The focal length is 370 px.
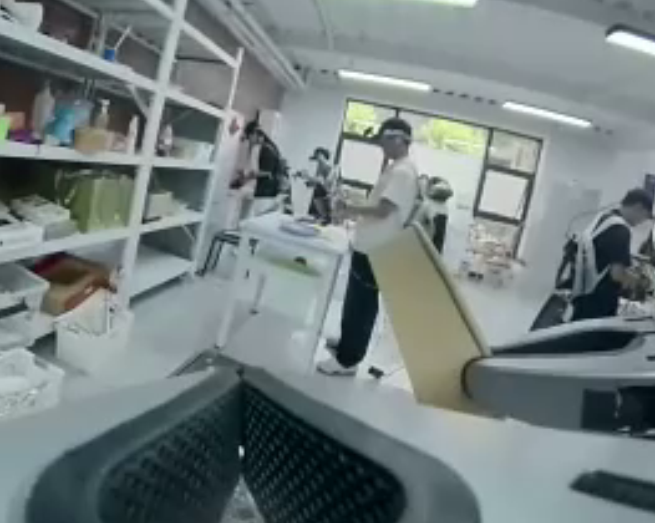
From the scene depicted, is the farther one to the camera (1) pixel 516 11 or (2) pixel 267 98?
(2) pixel 267 98

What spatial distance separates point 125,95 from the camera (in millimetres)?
2333

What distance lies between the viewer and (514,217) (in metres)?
6.827

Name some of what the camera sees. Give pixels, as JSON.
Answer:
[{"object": "person", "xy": [377, 237]}]

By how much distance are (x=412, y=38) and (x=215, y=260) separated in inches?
139.67

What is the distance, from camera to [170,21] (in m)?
1.728

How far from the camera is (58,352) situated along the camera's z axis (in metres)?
1.585

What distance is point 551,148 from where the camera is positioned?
20.633 feet

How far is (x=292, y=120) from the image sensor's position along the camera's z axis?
20.266 ft

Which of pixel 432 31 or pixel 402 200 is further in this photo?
pixel 432 31

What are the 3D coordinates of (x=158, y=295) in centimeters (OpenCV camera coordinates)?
(-126.2, 29.0, 267.6)

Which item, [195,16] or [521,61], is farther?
[521,61]

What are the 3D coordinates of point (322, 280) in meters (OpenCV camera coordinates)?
(-0.026, 0.107, 2.170)

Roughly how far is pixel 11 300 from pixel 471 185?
7012mm

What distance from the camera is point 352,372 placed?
2.487 metres

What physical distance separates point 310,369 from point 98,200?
1619 mm

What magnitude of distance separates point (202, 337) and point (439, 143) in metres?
5.783

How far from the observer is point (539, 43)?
3487 mm
